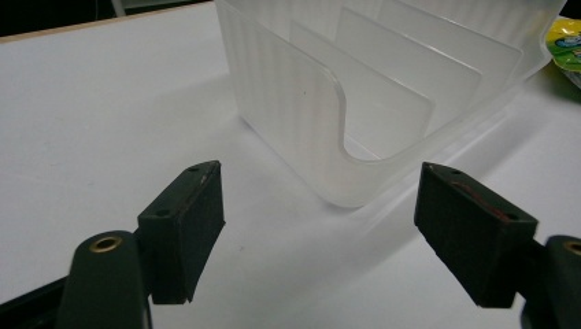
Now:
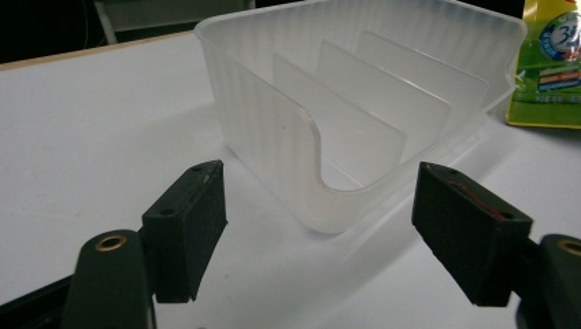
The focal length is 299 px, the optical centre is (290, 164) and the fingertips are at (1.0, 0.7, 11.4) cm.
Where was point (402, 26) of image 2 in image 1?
out of view
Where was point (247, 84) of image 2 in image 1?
[265, 45]
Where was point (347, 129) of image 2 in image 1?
[369, 99]
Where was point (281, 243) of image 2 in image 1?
[297, 218]
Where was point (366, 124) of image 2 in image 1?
[391, 92]
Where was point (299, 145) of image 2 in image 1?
[321, 111]
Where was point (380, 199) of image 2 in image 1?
[402, 173]
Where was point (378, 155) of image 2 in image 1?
[402, 127]
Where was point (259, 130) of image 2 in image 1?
[277, 98]
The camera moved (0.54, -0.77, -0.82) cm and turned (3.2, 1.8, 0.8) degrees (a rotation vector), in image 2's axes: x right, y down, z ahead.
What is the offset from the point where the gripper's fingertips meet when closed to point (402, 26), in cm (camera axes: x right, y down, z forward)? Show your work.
In image 1: out of view, so can't triangulate
Depth by eye ≈ 30.4 cm
Right of the camera ≈ 11.5 cm
Down from the camera ≈ -14.2 cm
From the fingertips = (right, down, depth) − fingertips = (11.5, -14.2, 30.4) − (1.0, 0.7, 11.4) = (10.5, -14.9, 19.0) cm
If I closed now, would that point be between the fingertips? no
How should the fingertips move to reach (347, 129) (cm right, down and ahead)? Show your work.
In image 1: (369, 99)
Lens distortion: small
Without the rotation = (369, 99) rotated by (-3.2, -1.8, -0.8) degrees = (357, 116)
Shift in y = 116 − 129 = -13 px
Pixels from centre = 116 − 164 = -48 px
Depth = (focal length × move down − pixels from centre × move ahead) / shift = (299 × (-0.77) − (-48) × (-0.82)) / (-13) = (-230.23 − 39.36) / (-13) = -269.59 / (-13) = 20.7 cm
Right of the camera = (x − centre x) × depth / focal length = (347 − 290) × 20.7 / 299 = 3.9 cm
Down from the camera = (y − centre y) × depth / focal length = (129 − 164) × 20.7 / 299 = -2.4 cm
From the fingertips = (right, down, depth) − fingertips = (3.9, -2.4, 20.7) − (1.0, 0.7, 11.4) = (2.9, -3.1, 9.3) cm
If I closed now, would that point be between the fingertips? no
